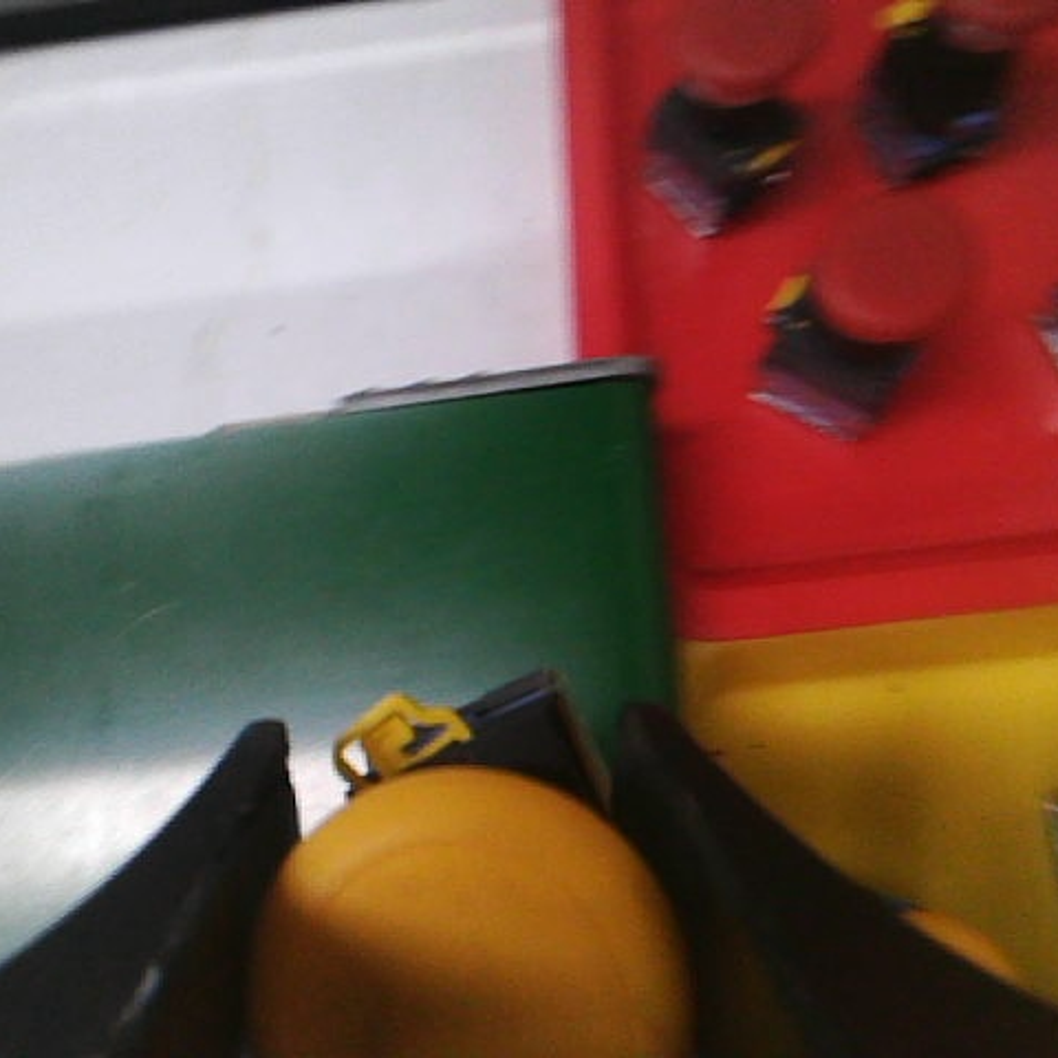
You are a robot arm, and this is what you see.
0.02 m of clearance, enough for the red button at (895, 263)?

nope

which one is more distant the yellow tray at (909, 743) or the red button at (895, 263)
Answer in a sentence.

For the yellow tray at (909, 743) versus the red button at (895, 263), the deeper object is the yellow tray.

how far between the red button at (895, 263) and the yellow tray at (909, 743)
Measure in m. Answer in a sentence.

As the crow flies, the red button at (895, 263) to the yellow tray at (909, 743) is 0.132 m.

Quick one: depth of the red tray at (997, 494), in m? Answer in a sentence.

From the lens, the red tray at (997, 494) is about 0.314 m away.

